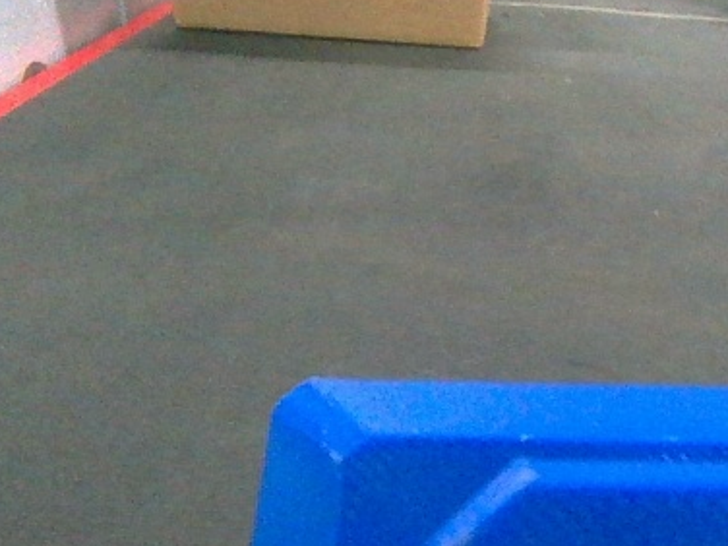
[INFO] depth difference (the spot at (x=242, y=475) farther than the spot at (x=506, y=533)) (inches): 14
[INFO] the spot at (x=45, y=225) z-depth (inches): 26
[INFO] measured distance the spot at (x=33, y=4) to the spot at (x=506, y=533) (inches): 43
